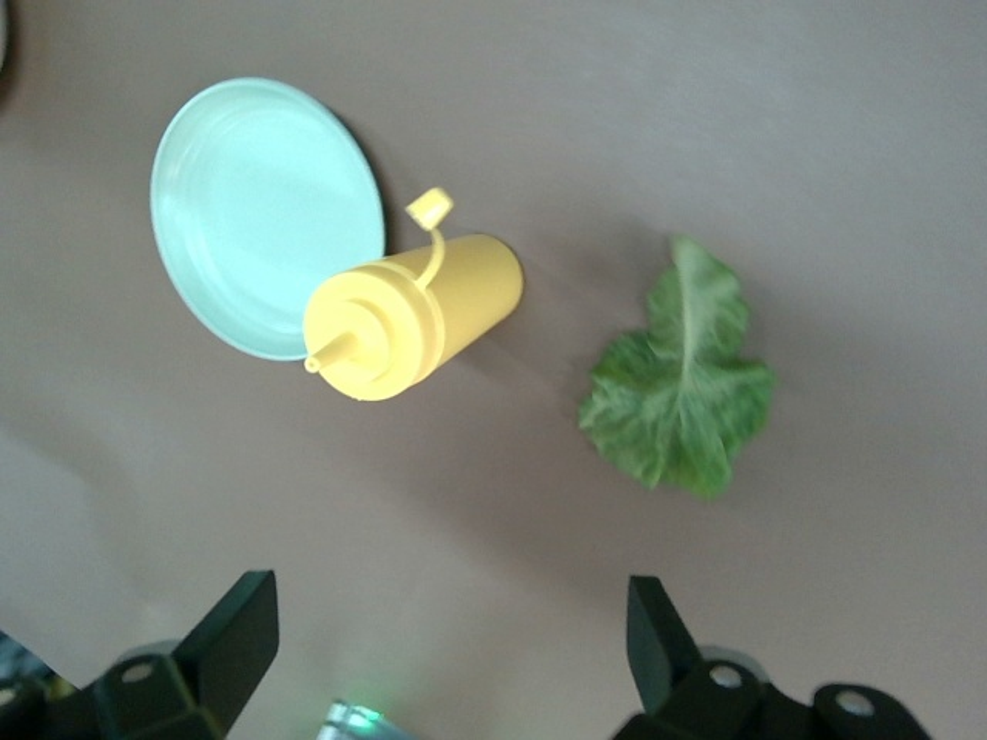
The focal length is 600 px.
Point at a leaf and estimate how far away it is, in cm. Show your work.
Location: (670, 412)
Opposite edges: (631, 474), (741, 297)
Apparent size = √((741 - 631)² + (474 - 297)²) = 208 px
True size ≈ 14.1 cm
Distance = focal length × true size / apparent size = 600 × 14.1 / 208 = 40.7 cm
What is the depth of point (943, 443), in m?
0.36
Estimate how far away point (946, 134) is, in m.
0.31
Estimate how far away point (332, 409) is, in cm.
49.6
